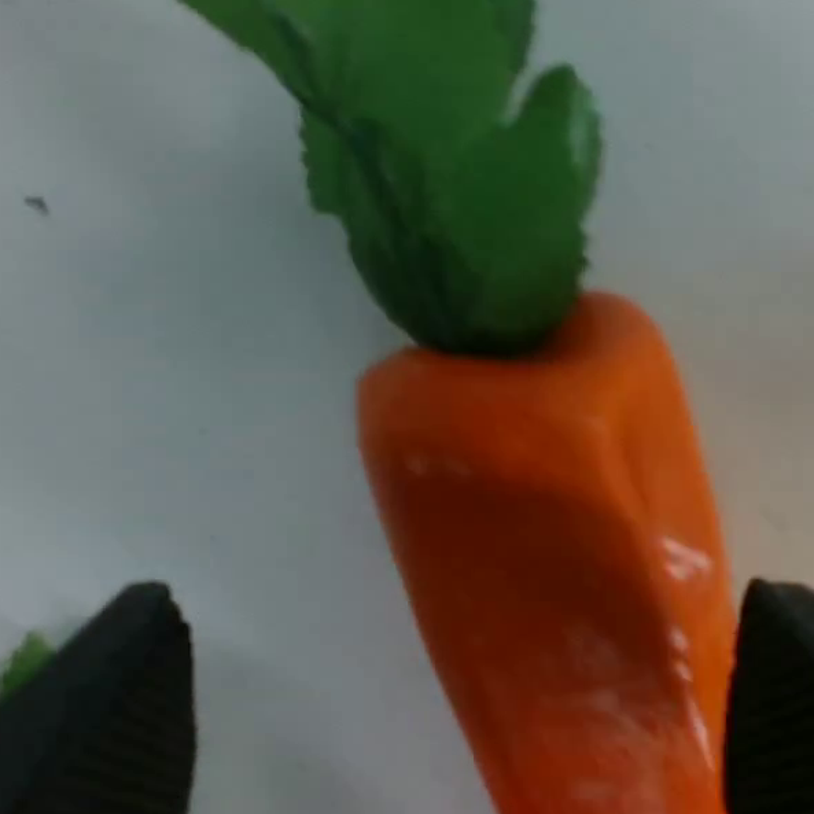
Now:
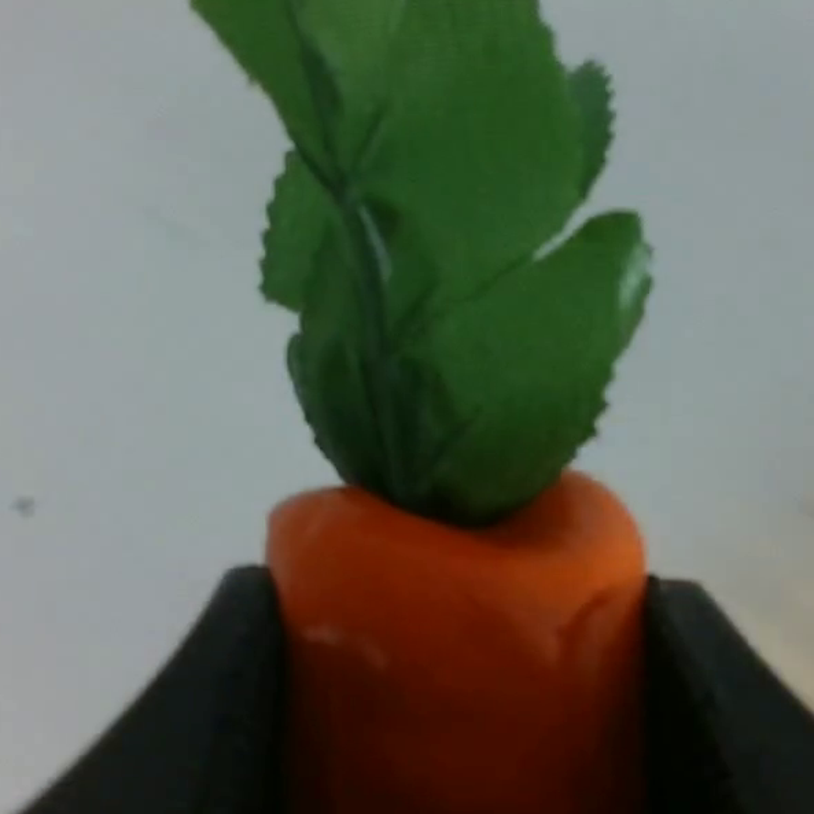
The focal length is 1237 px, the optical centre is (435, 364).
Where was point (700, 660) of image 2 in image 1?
on the gripper
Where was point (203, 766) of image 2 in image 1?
on the gripper
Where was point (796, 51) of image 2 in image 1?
out of view
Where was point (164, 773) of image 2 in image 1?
on the gripper
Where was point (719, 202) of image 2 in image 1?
out of view
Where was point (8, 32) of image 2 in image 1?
out of view
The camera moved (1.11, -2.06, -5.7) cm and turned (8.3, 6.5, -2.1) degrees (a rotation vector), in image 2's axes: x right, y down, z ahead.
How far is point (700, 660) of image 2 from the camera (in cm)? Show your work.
Same point in image 1: it moves with the camera, so can't triangulate
Estimated depth: about 9.7 cm
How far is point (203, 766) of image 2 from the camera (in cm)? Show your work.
Same point in image 1: it moves with the camera, so can't triangulate
Estimated depth: about 8.2 cm
